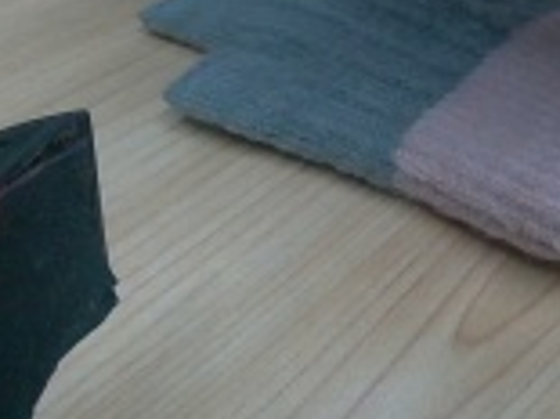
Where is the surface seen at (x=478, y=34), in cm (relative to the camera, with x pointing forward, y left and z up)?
(19.9, -5.2, 4.6)

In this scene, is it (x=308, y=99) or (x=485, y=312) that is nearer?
(x=485, y=312)

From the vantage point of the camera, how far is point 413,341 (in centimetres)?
15.2

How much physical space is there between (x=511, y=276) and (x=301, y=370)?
0.047m

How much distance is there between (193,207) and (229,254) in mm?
18

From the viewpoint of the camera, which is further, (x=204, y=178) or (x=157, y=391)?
(x=204, y=178)

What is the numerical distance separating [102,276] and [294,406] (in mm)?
62

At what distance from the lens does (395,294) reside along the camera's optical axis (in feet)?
0.526

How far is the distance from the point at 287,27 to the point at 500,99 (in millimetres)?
68

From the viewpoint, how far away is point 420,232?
17.1cm

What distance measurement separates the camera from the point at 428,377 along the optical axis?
5.76 inches

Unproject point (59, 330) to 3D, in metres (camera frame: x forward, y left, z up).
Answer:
(0.088, 0.022, -0.012)

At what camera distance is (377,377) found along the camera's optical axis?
0.485 ft

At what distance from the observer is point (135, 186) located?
0.629ft

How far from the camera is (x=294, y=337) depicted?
0.156 m

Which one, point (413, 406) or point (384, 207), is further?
point (384, 207)

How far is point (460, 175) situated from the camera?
0.163 meters

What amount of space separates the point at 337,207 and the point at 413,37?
5.6 centimetres

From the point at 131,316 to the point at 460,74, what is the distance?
0.092 meters

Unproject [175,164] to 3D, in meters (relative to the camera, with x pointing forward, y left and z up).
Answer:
(0.196, 0.024, 0.011)

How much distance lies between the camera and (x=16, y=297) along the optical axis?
8.0 cm
